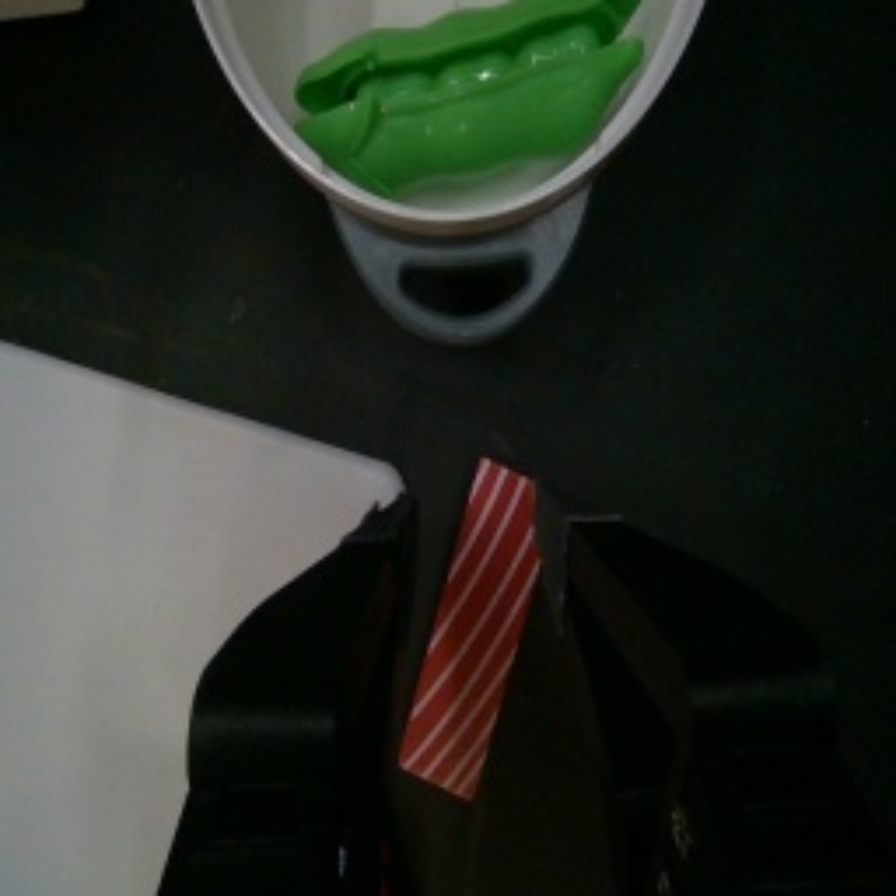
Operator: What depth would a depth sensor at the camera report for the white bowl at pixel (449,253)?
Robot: 12.1 cm
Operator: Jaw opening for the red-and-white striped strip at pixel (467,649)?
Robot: 2.5 cm
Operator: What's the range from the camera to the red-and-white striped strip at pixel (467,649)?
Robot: 16.3 cm
